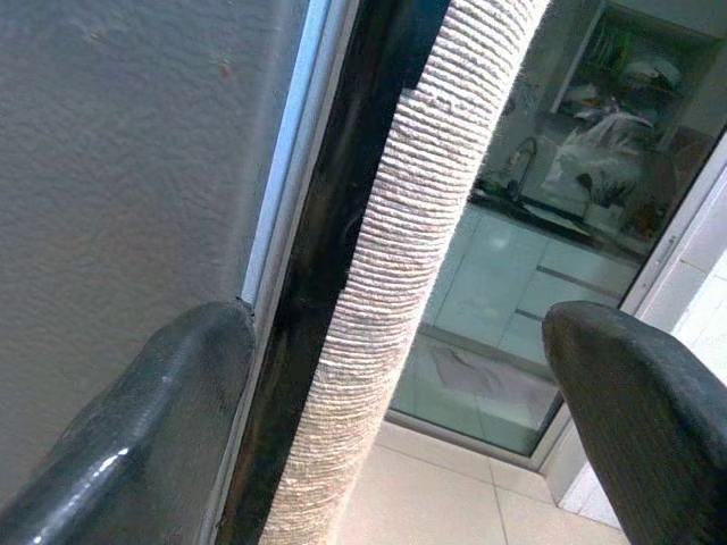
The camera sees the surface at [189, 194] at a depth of 0.099m.
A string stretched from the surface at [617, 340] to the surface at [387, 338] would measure 0.051m.
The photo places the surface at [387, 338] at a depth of 0.112m.
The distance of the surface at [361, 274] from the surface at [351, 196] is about 0.017m.
